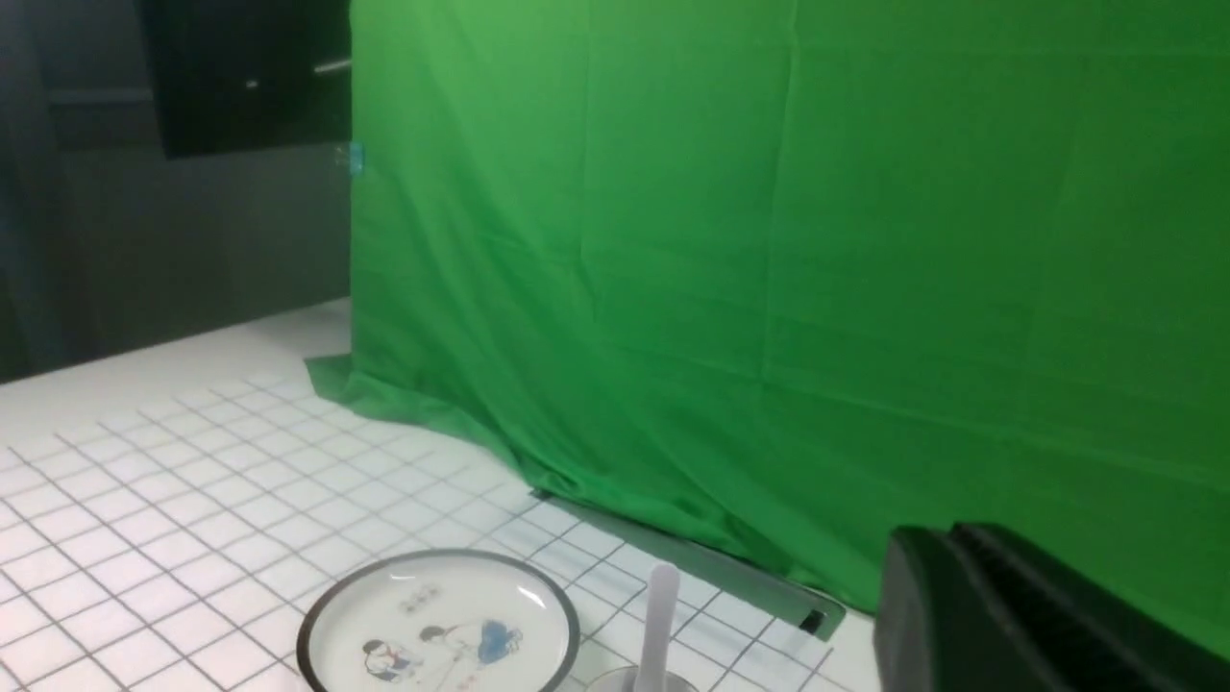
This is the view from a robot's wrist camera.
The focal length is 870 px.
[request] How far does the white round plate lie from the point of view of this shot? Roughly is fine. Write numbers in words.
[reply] Twenty-five inches
